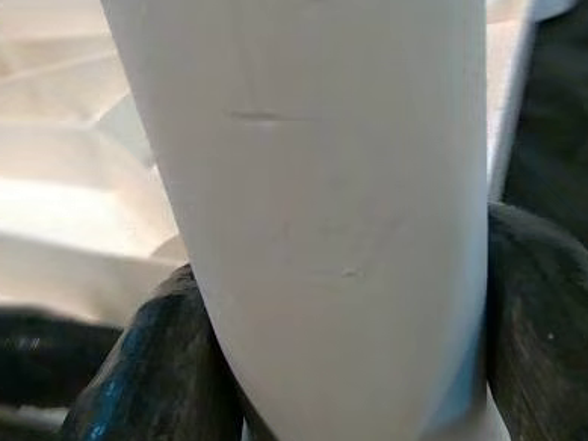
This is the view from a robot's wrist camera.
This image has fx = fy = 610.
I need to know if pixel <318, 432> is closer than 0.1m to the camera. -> Yes
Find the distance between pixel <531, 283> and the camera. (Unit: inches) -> Looks like 2.6in.
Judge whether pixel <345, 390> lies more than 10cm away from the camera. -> No
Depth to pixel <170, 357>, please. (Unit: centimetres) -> Estimated at 6.5cm.
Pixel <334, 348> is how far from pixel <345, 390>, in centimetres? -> Around 0.6cm, point to point.
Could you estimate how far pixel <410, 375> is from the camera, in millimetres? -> Its depth is about 68mm.
